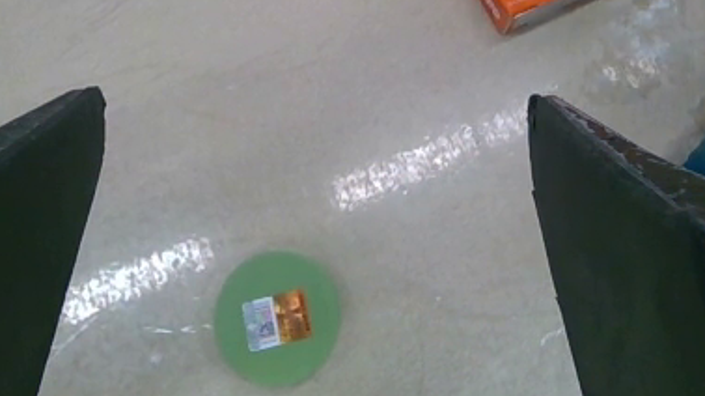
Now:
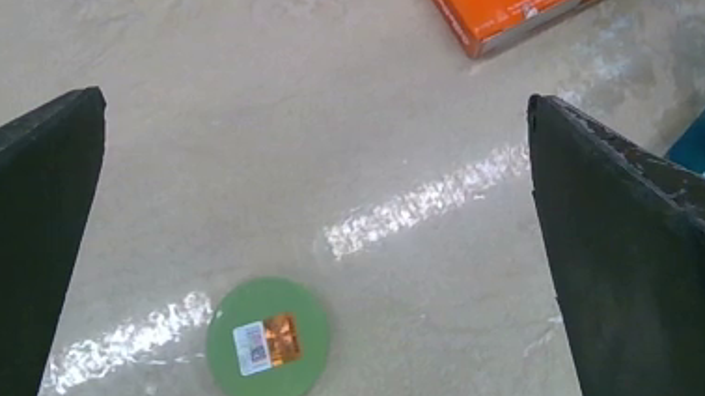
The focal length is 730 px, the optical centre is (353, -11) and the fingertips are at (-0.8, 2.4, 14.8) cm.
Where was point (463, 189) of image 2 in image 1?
[486, 169]
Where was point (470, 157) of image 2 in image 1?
[495, 137]
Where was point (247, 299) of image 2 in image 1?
[257, 272]
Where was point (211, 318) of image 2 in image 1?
[220, 289]
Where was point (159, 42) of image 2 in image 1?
out of view
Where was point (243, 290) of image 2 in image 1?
[253, 262]
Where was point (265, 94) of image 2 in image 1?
[284, 60]
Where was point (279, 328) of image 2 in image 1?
[289, 304]
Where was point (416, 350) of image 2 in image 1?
[430, 333]
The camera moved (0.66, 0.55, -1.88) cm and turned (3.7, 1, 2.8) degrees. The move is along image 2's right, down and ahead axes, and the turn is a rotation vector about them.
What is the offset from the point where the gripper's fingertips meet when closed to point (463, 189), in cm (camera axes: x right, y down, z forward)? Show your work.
Match in image 1: (486, 169)
Lens distortion: small
Without the rotation = (486, 169) rotated by (-3.7, -1, -2.8) degrees = (485, 213)
Parallax in y = 213 - 189 = 24 px
Pixels from centre = 213 - (-11) = 224 px
Depth = (focal length * move down - pixels from centre * move ahead) / parallax = (730 * 0.55 - 224 * (-1.88)) / 24 = (401.5 - (-421.12)) / 24 = 822.62 / 24 = 34.3 cm
Right of the camera = (x - centre x) * depth / focal length = (463 - 353) * 34.3 / 730 = 5.2 cm
Down from the camera = (y - centre y) * depth / focal length = (189 - (-11)) * 34.3 / 730 = 9.4 cm
From the fingertips = (right, down, depth) - fingertips = (5.2, 9.4, 34.3) - (-0.8, 2.4, 14.8) = (6.0, 7.0, 19.5) cm
Would closing now pinch that exact spot? no
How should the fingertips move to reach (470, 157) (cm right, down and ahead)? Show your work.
Match in image 1: (495, 137)
Lens distortion: small
Without the rotation = (495, 137) rotated by (-3.7, -1, -2.8) degrees = (492, 179)
Parallax in x = 492 - 470 = 22 px
Pixels from centre = 492 - 353 = 139 px
Depth = (focal length * move right - pixels from centre * move ahead) / parallax = (730 * 0.66 - 139 * (-1.88)) / 22 = (481.8 - (-261.32)) / 22 = 743.12 / 22 = 33.8 cm
Right of the camera = (x - centre x) * depth / focal length = (470 - 353) * 33.8 / 730 = 5.4 cm
Down from the camera = (y - centre y) * depth / focal length = (157 - (-11)) * 33.8 / 730 = 7.8 cm
From the fingertips = (right, down, depth) - fingertips = (5.4, 7.8, 33.8) - (-0.8, 2.4, 14.8) = (6.2, 5.4, 19.0) cm
Would closing now pinch that exact spot? no
